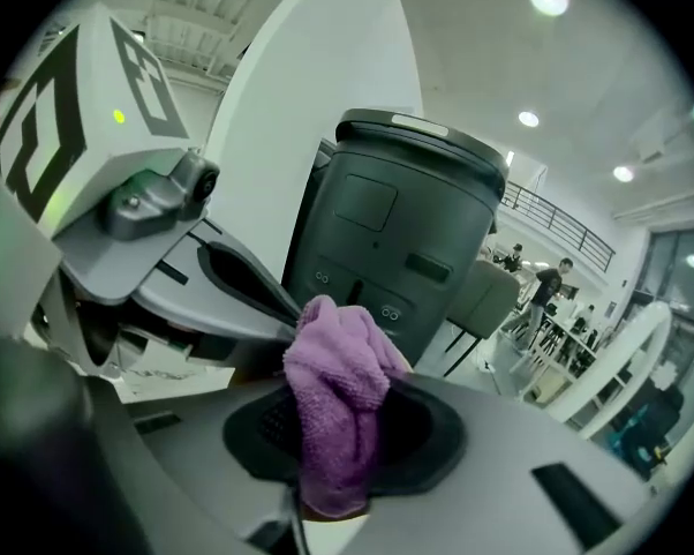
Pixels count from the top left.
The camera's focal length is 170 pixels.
Find a purple cloth. Give the pixel, then the depth in centimeters.
(x=337, y=382), 7.3 centimetres

